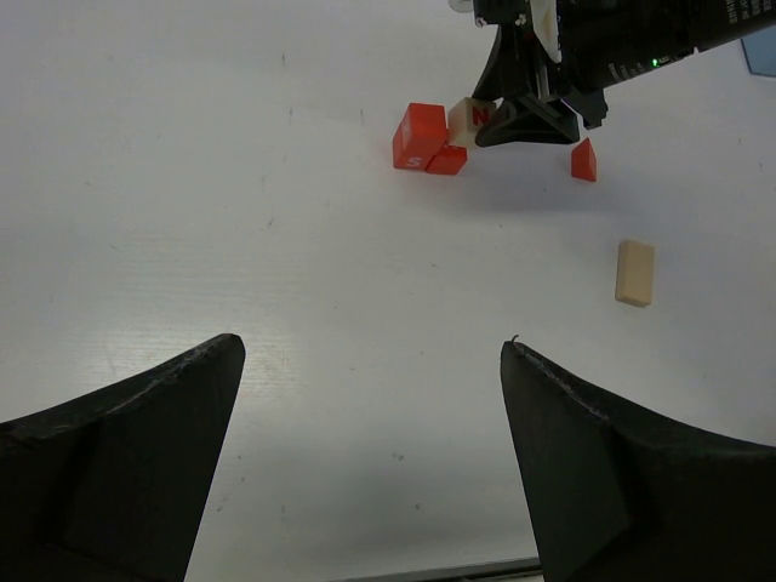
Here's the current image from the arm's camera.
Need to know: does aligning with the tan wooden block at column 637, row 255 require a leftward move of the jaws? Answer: nope
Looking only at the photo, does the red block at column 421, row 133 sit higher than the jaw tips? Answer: yep
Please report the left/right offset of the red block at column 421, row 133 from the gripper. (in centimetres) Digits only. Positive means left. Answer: -3.0
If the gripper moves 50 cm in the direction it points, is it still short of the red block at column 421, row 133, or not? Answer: nope
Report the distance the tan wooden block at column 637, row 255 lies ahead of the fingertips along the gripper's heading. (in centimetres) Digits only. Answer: 23.7
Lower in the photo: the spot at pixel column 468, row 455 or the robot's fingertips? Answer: the spot at pixel column 468, row 455
